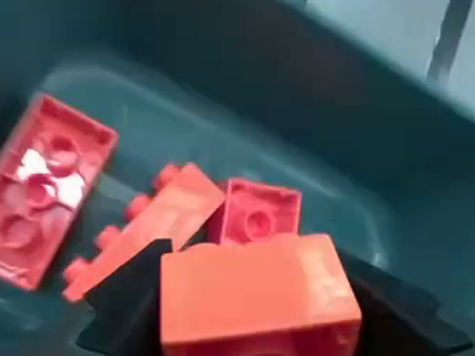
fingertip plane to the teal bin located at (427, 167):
10.4 cm
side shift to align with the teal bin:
Right by 9.0 cm
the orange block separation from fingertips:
3.6 cm
